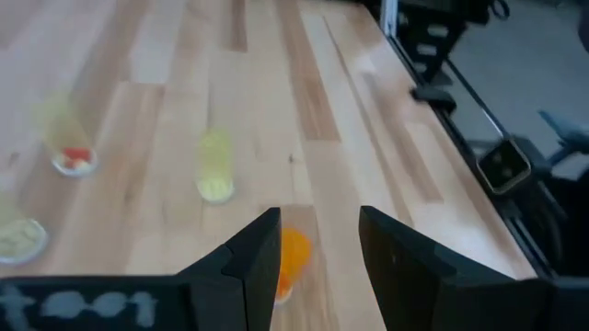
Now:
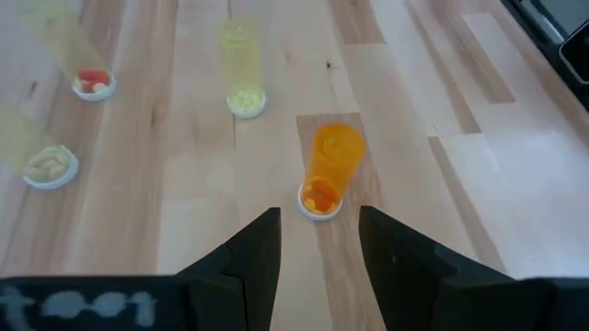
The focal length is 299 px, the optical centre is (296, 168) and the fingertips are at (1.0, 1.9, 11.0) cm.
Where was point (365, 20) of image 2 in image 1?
[325, 119]
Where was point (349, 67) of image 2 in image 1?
[308, 162]
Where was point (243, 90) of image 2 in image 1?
[213, 178]
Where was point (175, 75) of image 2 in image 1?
[153, 157]
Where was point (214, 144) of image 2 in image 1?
[182, 226]
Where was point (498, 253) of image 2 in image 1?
out of view
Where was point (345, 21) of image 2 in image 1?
[308, 119]
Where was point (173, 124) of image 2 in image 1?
[145, 203]
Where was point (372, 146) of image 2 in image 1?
[322, 237]
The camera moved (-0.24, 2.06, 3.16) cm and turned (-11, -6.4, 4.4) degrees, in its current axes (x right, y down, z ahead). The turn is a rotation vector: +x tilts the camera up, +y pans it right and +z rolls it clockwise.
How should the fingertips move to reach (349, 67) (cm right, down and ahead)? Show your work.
Same point in image 1: (308, 162)
Lens distortion: small
With the camera's turn undone = (308, 162) rotated by (11, 6.4, -4.4) degrees = (340, 101)
Disparity in y = 101 - 67 = 34 px
Pixels from centre = 101 - 168 = -67 px
Depth = (focal length * move down - pixels from centre * move ahead) / disparity = (299 * 2.06 - (-67) * 3.16) / 34 = (615.94 - (-211.72)) / 34 = 827.66 / 34 = 24.3 cm
Right of the camera = (x - centre x) * depth / focal length = (349 - 296) * 24.3 / 299 = 4.3 cm
Down from the camera = (y - centre y) * depth / focal length = (67 - 168) * 24.3 / 299 = -8.2 cm
Offset = (right, down, depth) - fingertips = (4.3, -8.2, 24.3) - (1.0, 1.9, 11.0) = (3.3, -10.1, 13.3) cm
Is that point where the fingertips would close? no
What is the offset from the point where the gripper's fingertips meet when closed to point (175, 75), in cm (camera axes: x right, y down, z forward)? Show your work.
Same point in image 1: (153, 157)
Lens distortion: small
With the camera's turn undone = (153, 157) rotated by (11, 6.4, -4.4) degrees = (187, 110)
Disparity in y = 110 - 75 = 35 px
Pixels from centre = 110 - 168 = -58 px
Depth = (focal length * move down - pixels from centre * move ahead) / disparity = (299 * 2.06 - (-58) * 3.16) / 35 = (615.94 - (-183.28)) / 35 = 799.22 / 35 = 22.8 cm
Right of the camera = (x - centre x) * depth / focal length = (175 - 296) * 22.8 / 299 = -9.2 cm
Down from the camera = (y - centre y) * depth / focal length = (75 - 168) * 22.8 / 299 = -7.1 cm
Offset = (right, down, depth) - fingertips = (-9.2, -7.1, 22.8) - (1.0, 1.9, 11.0) = (-10.2, -9.0, 11.8) cm
Is that point where the fingertips would close? no
